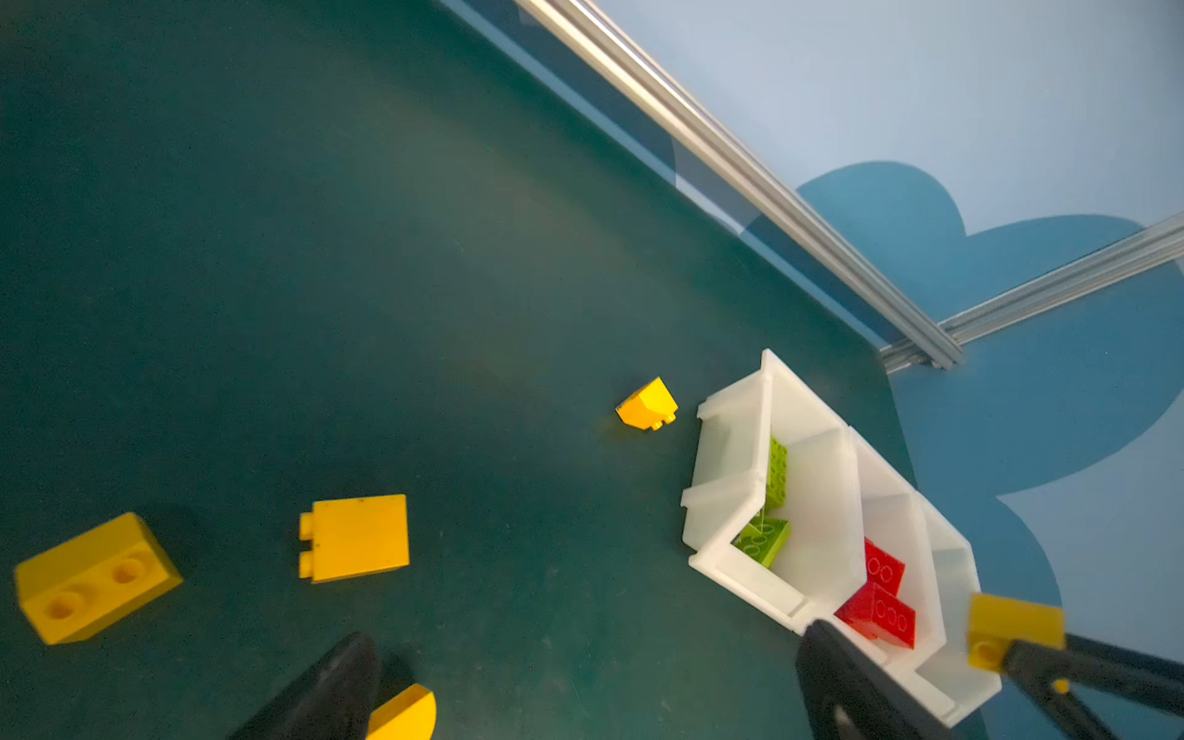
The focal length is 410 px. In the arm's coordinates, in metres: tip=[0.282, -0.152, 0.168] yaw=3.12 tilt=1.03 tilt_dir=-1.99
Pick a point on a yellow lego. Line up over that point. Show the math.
Yellow lego: at (355, 530)
Where the gripper would land: (408, 632)
Offset right in the picture ≈ -0.037 m
Offset up in the picture ≈ 0.040 m
Picture right, in the arm's axes = (cos(yaw), sin(yaw)) = (cos(3.12), sin(3.12)) = (-1.000, 0.022)
Picture up, in the arm's axes = (-sin(yaw), cos(yaw)) = (-0.022, -1.000)
Move = offset right × picture right + offset up × picture up = -0.037 × (-1.000, 0.022) + 0.040 × (-0.022, -1.000) = (0.036, -0.041) m
Target = tip + move = (0.282, -0.152) + (0.036, -0.041) = (0.318, -0.193) m
Length of the move = √(0.036² + (-0.041)²) = 0.055 m
Already lined up (within 0.02 m)? 0.055 ≥ 0.02, so no
